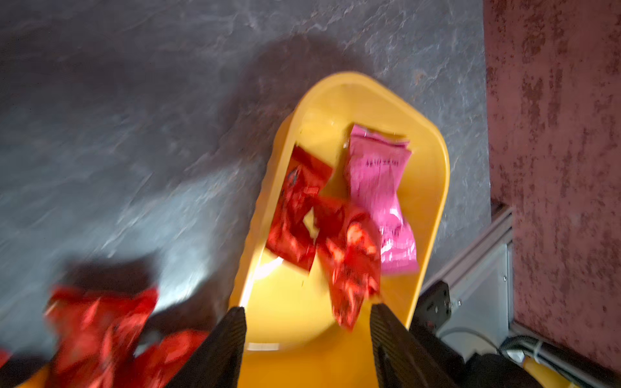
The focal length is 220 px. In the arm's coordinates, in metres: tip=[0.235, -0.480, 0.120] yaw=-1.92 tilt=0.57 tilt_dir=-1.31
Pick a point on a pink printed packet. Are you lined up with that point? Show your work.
Pink printed packet: pixel (378, 158)
Where the gripper would land: (250, 236)
Error right in the picture ~ 0.104 m
Error up in the picture ~ 0.062 m
Picture right, in the arm's axes = (cos(yaw), sin(yaw)) = (cos(-1.92), sin(-1.92)) = (-0.342, -0.940)
Picture up, in the arm's axes = (-sin(yaw), cos(yaw)) = (0.940, -0.342)
Move = error right * picture right + error up * picture up = 0.104 * (-0.342, -0.940) + 0.062 * (0.940, -0.342) = (0.023, -0.119) m
Target = tip + move = (0.235, -0.480) + (0.023, -0.119) = (0.258, -0.599) m
Distance to move = sqrt(0.023**2 + (-0.119)**2) = 0.121 m
Lined up (within 0.02 m)? 0.121 >= 0.02, so no
